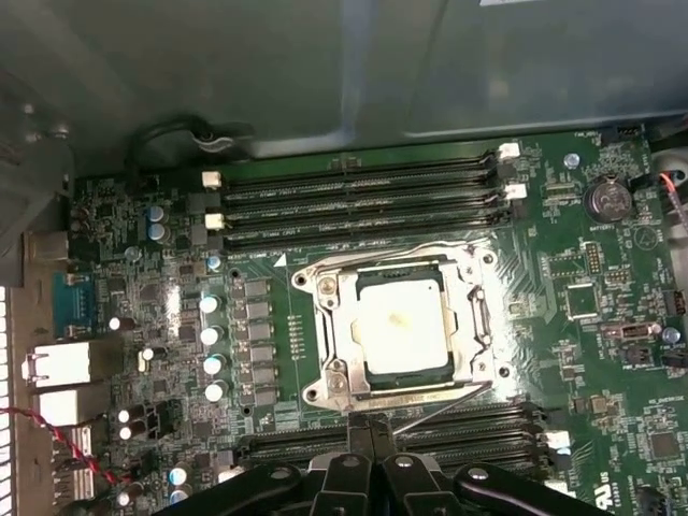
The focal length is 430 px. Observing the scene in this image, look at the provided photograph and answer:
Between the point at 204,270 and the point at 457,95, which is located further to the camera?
the point at 204,270

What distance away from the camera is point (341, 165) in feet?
0.71

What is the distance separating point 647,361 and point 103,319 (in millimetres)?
270

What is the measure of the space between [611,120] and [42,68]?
0.814 ft

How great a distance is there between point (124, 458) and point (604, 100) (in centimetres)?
28.1

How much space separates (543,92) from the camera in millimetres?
183

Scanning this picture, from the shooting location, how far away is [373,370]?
0.655ft

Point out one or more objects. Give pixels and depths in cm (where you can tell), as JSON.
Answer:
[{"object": "thin wire lever", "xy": [444, 409]}, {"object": "cpu cover", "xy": [335, 324], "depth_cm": 20.3}]

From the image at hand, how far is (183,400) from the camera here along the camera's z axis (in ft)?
0.67

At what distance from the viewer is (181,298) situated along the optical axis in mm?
208

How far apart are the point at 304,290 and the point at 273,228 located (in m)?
0.04

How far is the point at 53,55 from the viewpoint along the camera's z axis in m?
0.13

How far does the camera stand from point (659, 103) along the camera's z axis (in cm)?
20.7

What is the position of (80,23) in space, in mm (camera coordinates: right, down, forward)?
(-72, -65, 114)

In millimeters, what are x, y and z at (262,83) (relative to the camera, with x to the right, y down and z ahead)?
(-30, -66, 156)

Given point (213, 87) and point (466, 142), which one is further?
point (466, 142)

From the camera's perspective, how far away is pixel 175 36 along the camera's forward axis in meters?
0.12
